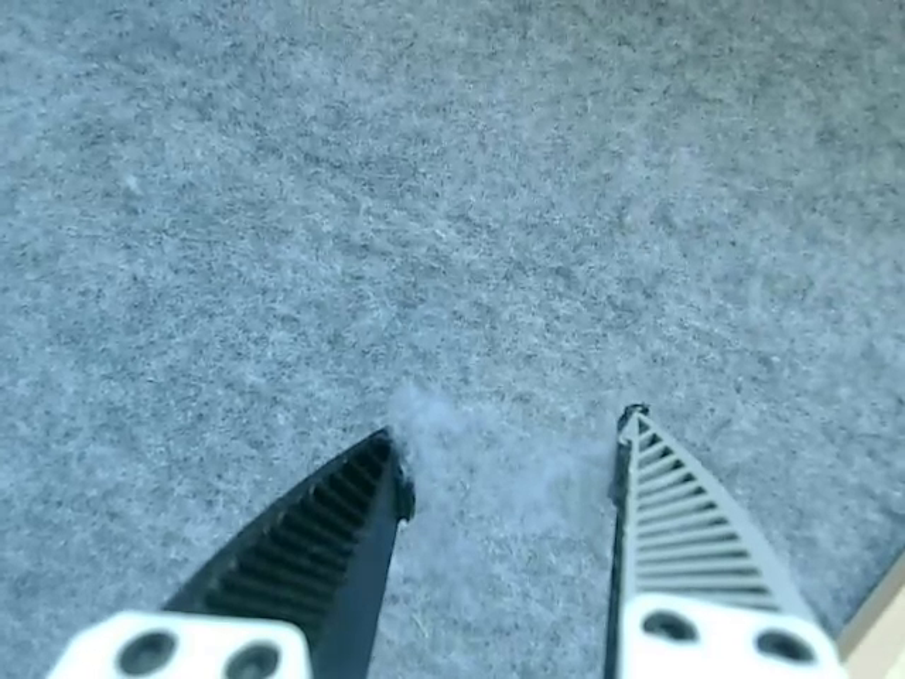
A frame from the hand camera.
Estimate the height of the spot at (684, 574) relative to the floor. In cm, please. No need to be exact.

It's 9 centimetres up.

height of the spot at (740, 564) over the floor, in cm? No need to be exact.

It's 9 centimetres up.

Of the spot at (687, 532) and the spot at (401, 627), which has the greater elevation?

It's the spot at (687, 532).

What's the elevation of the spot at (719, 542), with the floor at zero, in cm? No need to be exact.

Its height is 9 centimetres.

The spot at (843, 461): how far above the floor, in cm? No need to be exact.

It's 0 centimetres up.

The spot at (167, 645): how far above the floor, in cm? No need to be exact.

Its height is 9 centimetres.

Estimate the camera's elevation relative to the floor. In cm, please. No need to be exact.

The camera is at 17 centimetres.

